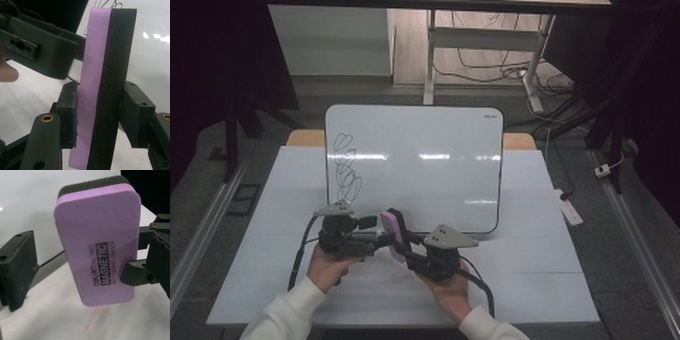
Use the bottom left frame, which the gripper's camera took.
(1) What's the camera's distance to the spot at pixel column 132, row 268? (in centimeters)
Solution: 11.0 centimeters
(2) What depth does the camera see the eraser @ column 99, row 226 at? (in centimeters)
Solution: 9.0 centimeters
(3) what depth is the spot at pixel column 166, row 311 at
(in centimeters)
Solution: 25.9 centimeters
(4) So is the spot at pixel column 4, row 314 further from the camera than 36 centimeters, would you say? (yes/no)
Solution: No
